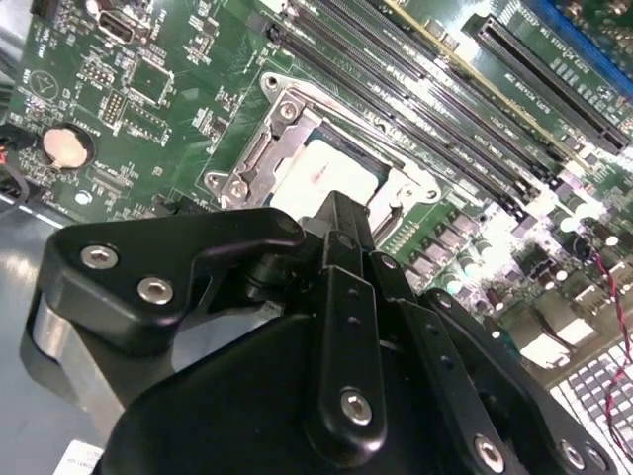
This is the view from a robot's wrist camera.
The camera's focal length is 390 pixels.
<question>Estimate the distance that separates the point at 598,364 and the point at 88,64. (in inches)</question>
<answer>11.3 inches</answer>
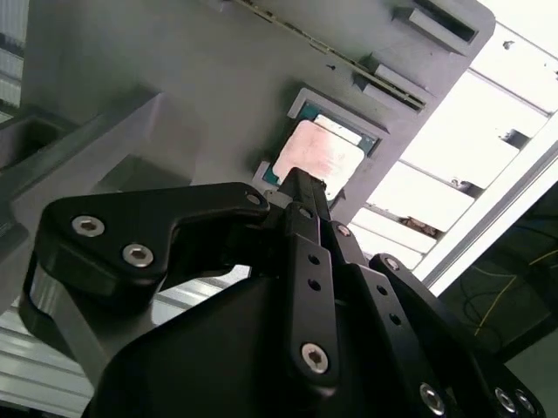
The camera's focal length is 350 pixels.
<question>Estimate the distance that separates the point at 90,14 and the point at 122,111. (in inches)</question>
<answer>2.4 inches</answer>
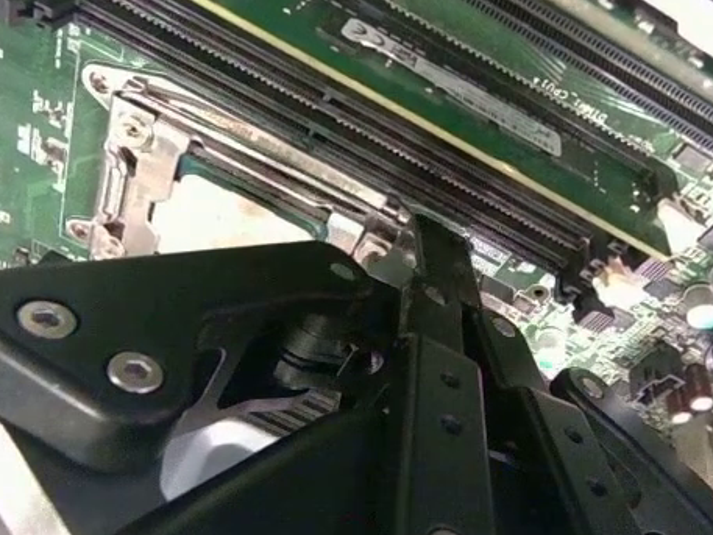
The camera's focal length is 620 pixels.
<question>Estimate the distance that separates the point at 319,66 and the point at 512,131. (in inches)</question>
<answer>1.5 inches</answer>
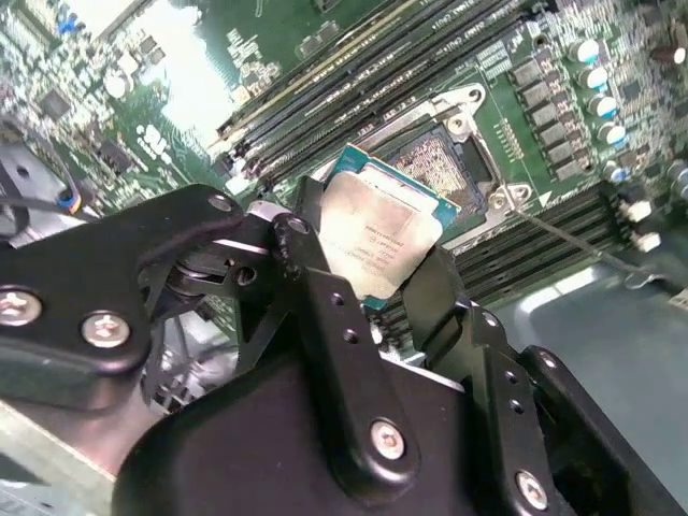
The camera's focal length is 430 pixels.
<question>Estimate the distance that separates the point at 217,168 and the point at 280,225. (in inches)</question>
<answer>3.7 inches</answer>
